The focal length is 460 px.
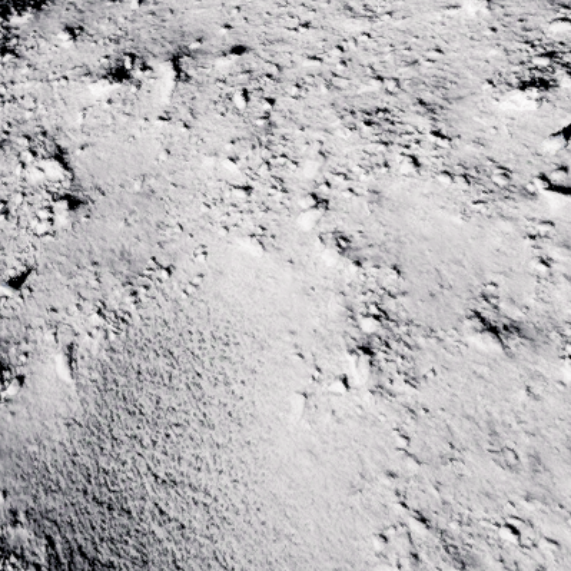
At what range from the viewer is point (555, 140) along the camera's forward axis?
1.12 meters

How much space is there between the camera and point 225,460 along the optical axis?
42.0 inches

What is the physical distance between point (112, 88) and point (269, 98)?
0.61m

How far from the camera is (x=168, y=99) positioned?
58.3 inches

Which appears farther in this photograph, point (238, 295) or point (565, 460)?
point (238, 295)

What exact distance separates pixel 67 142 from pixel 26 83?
0.42 metres

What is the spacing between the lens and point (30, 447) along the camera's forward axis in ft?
3.87

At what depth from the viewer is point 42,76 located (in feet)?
5.48

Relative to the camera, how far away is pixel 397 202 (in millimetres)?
1185

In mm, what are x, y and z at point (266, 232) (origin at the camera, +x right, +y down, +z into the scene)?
(-56, -145, 1238)

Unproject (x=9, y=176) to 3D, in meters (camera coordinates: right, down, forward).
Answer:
(-0.99, -0.39, 1.53)

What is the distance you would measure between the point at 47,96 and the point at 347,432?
1.58 metres

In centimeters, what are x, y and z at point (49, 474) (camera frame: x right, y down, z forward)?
(-62, 49, 115)

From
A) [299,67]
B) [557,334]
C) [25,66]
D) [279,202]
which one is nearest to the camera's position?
[557,334]

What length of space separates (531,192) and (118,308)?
109 cm

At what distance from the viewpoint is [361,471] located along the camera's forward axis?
3.29 feet

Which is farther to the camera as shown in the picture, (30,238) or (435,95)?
(30,238)

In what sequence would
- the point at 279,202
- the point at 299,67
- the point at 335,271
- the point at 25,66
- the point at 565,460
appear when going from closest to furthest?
1. the point at 565,460
2. the point at 335,271
3. the point at 279,202
4. the point at 299,67
5. the point at 25,66

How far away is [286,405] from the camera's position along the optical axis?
3.54 feet

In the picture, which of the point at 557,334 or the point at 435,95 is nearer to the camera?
the point at 557,334

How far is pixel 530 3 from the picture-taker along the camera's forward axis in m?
1.29

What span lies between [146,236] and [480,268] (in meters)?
0.89

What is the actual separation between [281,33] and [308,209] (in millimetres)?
655
